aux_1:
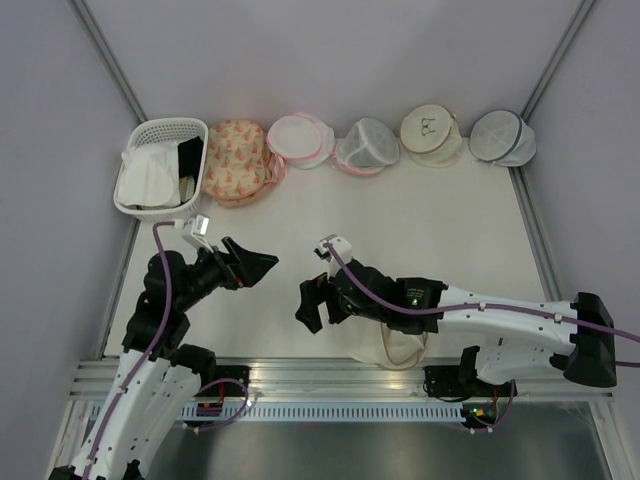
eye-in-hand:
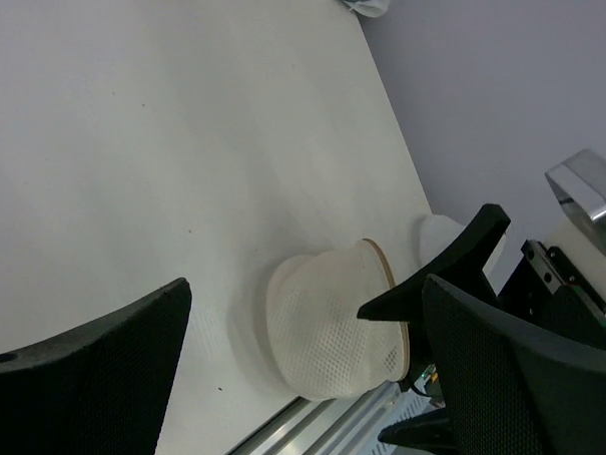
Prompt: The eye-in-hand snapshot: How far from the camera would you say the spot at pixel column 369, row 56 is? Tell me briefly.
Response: I'd estimate 31.9 in.

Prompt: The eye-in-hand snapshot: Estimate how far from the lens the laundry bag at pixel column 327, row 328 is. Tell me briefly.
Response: The depth is 15.4 in.

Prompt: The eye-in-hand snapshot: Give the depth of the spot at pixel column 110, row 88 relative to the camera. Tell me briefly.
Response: Its depth is about 14.9 in.

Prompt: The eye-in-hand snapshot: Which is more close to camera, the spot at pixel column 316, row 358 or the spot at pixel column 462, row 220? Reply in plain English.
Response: The spot at pixel column 316, row 358, by the look of it.

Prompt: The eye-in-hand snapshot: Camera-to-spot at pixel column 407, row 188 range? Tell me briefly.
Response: Looks like 30.0 in.

